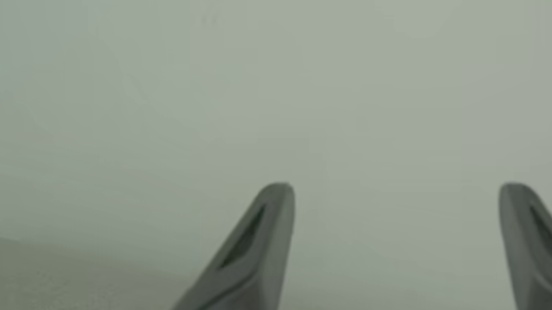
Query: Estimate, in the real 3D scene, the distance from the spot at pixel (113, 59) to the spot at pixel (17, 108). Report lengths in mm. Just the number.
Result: 202
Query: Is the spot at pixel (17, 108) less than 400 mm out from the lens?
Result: No.
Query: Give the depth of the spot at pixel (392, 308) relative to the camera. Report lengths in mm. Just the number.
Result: 618
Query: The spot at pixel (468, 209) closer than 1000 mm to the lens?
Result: Yes.
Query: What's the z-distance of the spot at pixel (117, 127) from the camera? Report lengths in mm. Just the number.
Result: 760
